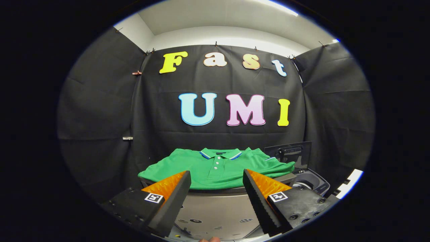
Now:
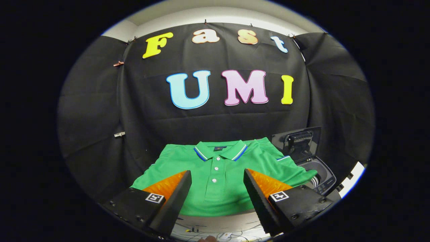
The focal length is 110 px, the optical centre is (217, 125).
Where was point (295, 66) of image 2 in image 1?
[292, 89]
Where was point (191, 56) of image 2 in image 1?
[201, 78]
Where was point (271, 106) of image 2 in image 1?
[268, 127]
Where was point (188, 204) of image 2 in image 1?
[194, 181]
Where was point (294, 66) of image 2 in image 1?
[291, 89]
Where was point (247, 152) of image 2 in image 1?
[241, 155]
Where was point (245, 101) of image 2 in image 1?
[245, 122]
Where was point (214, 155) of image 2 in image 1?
[216, 155]
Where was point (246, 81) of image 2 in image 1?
[246, 105]
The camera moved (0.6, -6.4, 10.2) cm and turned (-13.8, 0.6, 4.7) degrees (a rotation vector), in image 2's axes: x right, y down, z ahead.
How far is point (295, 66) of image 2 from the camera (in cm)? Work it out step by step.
Same point in image 1: (292, 89)
Lens distortion: too large to triangulate
Depth ≈ 72.2 cm
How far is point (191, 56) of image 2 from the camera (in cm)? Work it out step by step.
Same point in image 1: (201, 78)
Lens distortion: too large to triangulate
Depth ≈ 66.3 cm
